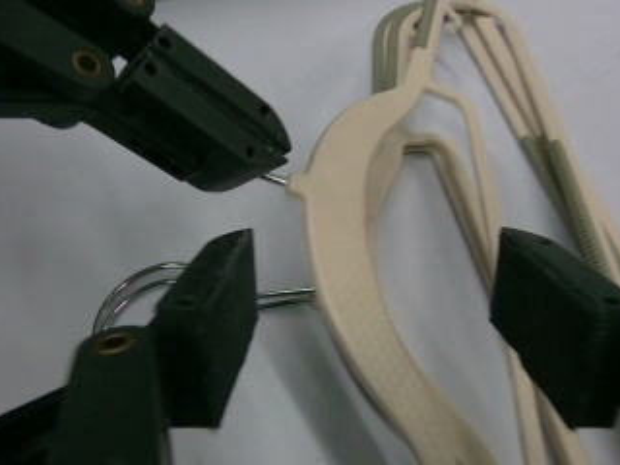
Let me know the depth of the surface at x=388, y=247. Use a full sentence.
Answer: The distance from the camera to the surface at x=388, y=247 is 175 mm.
Please compute the straight-line distance between the surface at x=262, y=365 and the surface at x=45, y=256. Use a full sentence.
Answer: The surface at x=45, y=256 lies at a distance from the surface at x=262, y=365 of about 96 mm.
Quick one: the surface at x=45, y=256 or the surface at x=283, y=431, which is farther out from the camera? Use a full sentence.
Answer: Of the surface at x=283, y=431 and the surface at x=45, y=256, the one sitting further away is the surface at x=45, y=256.
